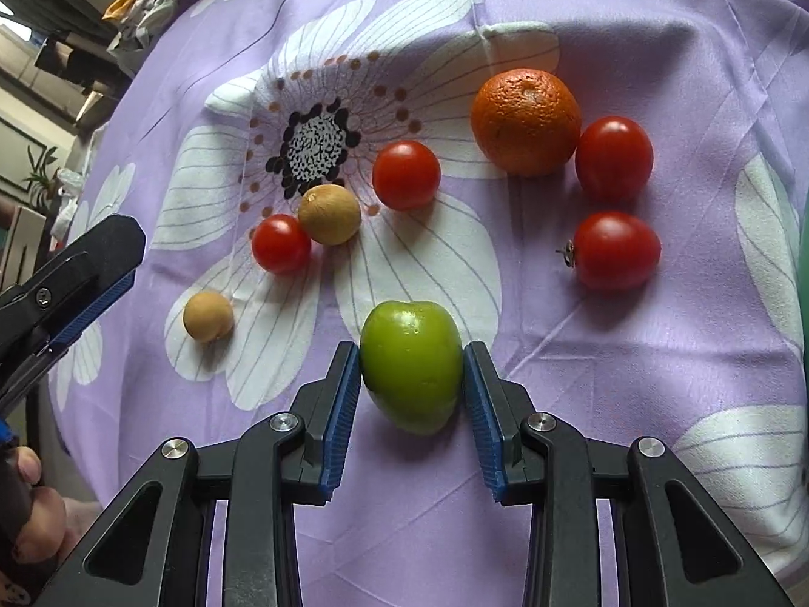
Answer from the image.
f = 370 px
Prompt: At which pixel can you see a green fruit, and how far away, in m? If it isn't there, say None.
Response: (x=412, y=365), 0.11 m

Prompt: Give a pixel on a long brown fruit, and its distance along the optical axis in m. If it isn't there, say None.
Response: None

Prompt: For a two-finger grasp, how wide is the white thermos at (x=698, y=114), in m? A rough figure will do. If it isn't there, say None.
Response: None

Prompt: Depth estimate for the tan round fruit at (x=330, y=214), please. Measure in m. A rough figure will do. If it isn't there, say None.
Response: 0.15 m

